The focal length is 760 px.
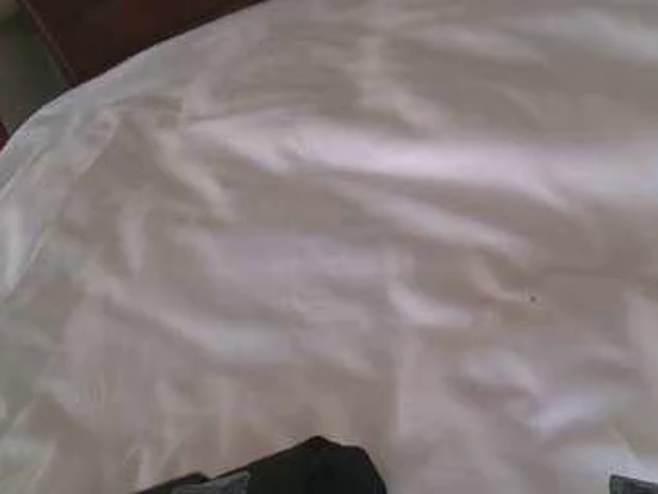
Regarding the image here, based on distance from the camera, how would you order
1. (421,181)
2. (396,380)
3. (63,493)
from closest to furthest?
(396,380) → (63,493) → (421,181)

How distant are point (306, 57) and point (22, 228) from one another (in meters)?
0.402

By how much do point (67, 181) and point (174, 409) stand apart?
59.2cm

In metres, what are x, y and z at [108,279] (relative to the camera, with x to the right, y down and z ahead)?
(-0.192, 0.029, 0.686)

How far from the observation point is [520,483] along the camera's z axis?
11.60 inches

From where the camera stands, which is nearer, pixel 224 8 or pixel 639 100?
pixel 639 100

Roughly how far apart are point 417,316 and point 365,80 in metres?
0.399

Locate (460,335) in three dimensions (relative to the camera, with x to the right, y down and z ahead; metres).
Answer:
(0.070, 0.047, 0.401)

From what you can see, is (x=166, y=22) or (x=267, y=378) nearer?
(x=267, y=378)

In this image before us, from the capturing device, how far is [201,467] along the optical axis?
0.419m

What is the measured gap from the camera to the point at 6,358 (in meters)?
0.637

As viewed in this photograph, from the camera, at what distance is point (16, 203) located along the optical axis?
3.399ft

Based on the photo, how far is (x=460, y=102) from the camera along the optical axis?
61.3 cm

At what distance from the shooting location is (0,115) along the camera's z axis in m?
3.006

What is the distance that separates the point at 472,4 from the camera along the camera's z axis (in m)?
0.854

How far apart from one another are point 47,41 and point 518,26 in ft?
9.093

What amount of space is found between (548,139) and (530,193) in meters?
0.044

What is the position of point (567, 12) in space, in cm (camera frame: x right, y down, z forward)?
(22.2, -21.8, 71.0)

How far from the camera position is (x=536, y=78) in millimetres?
604

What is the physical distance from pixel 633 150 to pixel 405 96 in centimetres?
25.8

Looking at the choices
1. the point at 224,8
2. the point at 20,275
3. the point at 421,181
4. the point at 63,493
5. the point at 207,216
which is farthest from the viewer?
the point at 224,8

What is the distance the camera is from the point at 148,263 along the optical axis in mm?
670

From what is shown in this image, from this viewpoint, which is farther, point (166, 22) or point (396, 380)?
point (166, 22)
